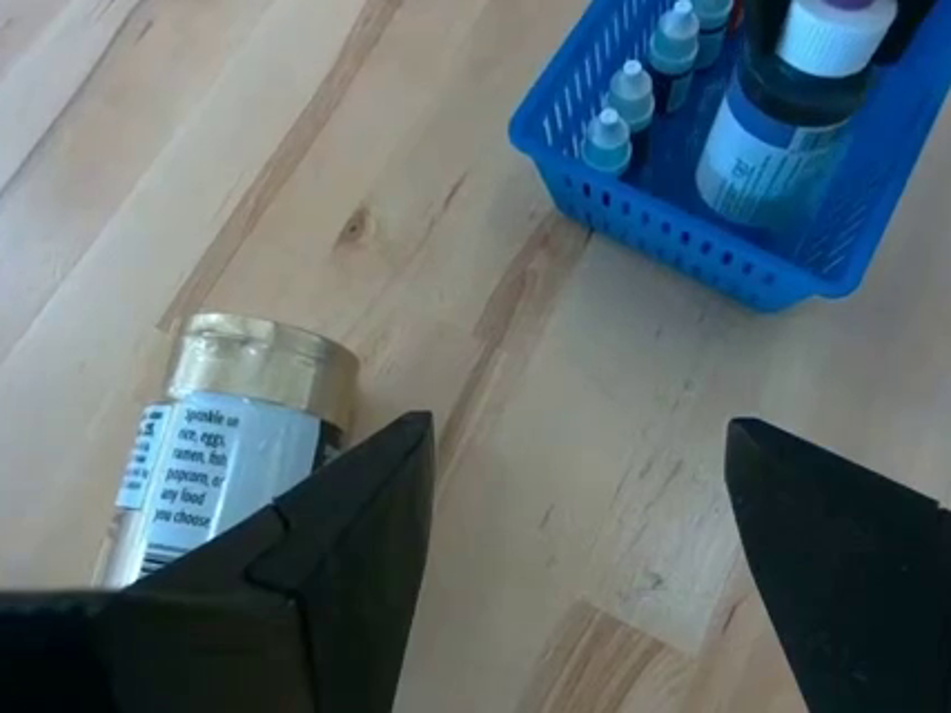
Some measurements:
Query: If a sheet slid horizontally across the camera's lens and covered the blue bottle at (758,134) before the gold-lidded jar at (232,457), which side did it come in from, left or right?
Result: right
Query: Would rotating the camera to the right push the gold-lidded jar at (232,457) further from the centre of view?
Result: yes
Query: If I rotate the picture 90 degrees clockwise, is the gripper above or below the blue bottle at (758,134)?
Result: above
